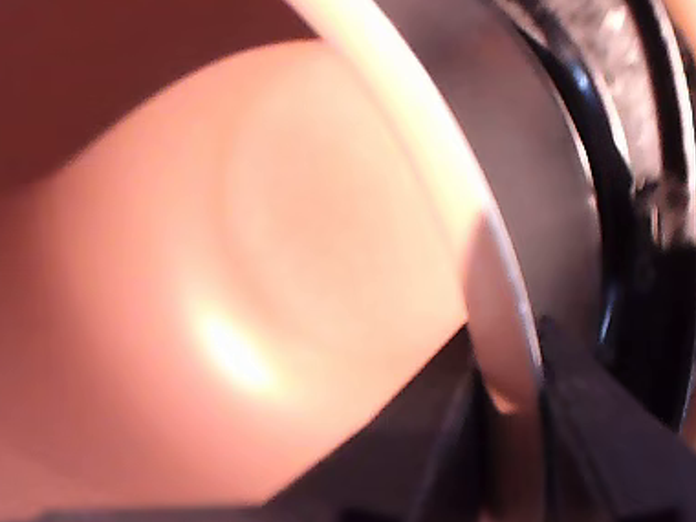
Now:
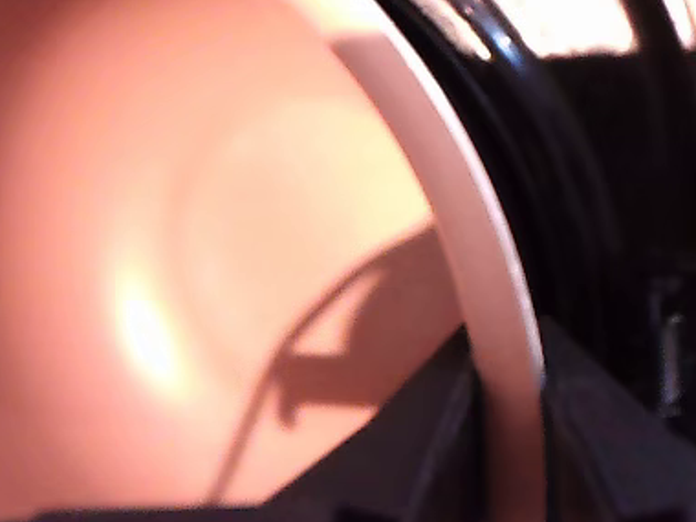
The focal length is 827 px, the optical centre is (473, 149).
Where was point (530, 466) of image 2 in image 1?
moved
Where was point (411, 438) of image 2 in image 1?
on the gripper
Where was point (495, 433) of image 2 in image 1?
moved
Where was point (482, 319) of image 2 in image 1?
moved
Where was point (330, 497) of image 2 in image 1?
on the gripper
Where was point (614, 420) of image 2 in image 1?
on the gripper
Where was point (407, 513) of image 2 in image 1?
on the gripper
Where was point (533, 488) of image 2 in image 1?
moved
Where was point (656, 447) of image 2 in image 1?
on the gripper
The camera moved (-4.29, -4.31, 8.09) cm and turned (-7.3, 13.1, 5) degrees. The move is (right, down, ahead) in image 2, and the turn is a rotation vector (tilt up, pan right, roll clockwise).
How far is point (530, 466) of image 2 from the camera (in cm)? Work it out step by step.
Match in image 1: it moved, so can't triangulate
Estimated depth ≈ 11.0 cm
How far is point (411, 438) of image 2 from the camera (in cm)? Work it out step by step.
Match in image 1: it moves with the camera, so can't triangulate
Estimated depth ≈ 9.2 cm
